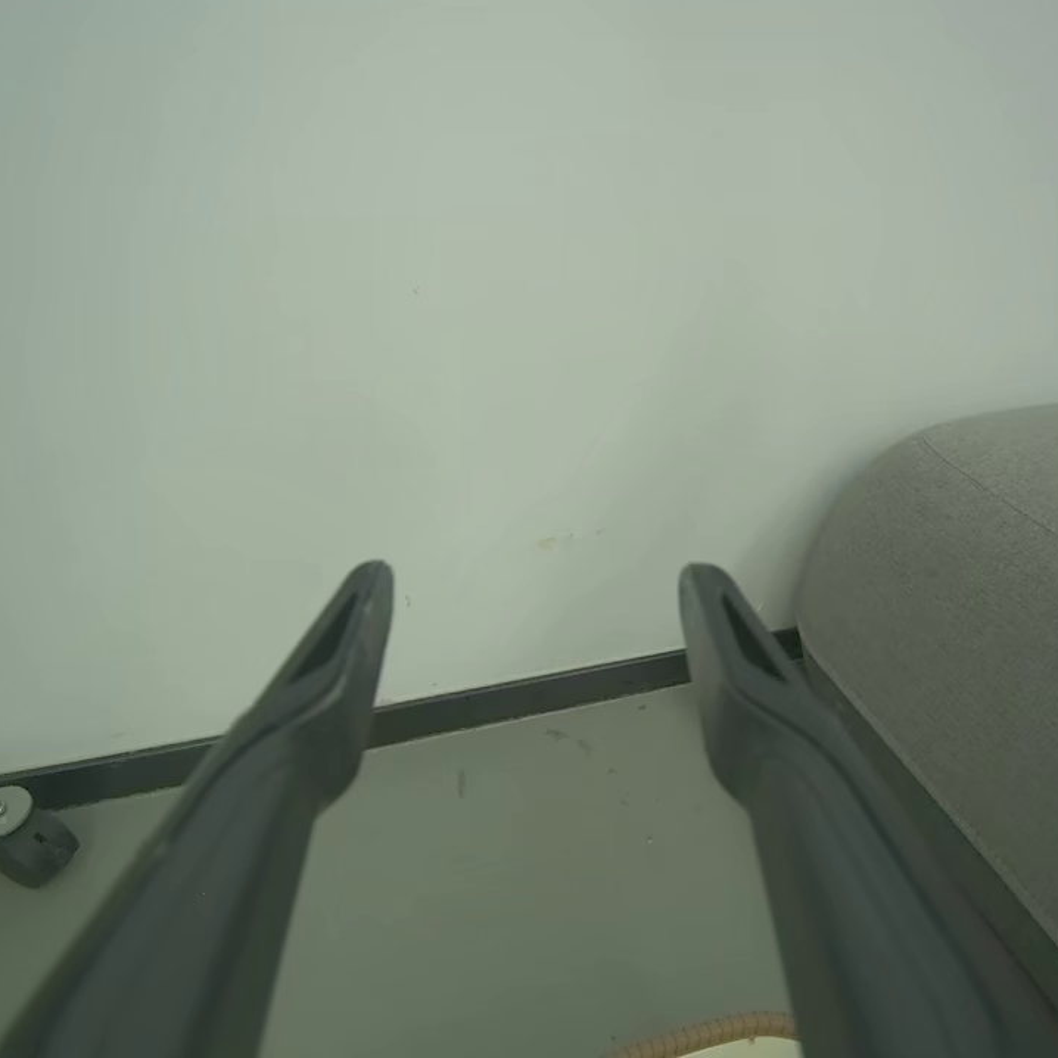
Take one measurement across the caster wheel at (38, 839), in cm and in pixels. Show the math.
Physical size ≈ 5.6 cm
Edge pixels: (4, 874), (59, 819)
Size in pixels = sqrt((59 - 4)^2 + (874 - 819)^2) = 78 px
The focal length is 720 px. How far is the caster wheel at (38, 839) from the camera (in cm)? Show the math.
Distance = focal length * physical size / size in pixels = 720 * 5.6 / 78 = 51.7 cm
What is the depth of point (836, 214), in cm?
50.8
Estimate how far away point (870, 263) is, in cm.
53.9
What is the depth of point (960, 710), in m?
0.511
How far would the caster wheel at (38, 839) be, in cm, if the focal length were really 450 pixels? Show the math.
Distance = focal length * physical size / size in pixels = 450 * 5.6 / 78 = 32.3 cm
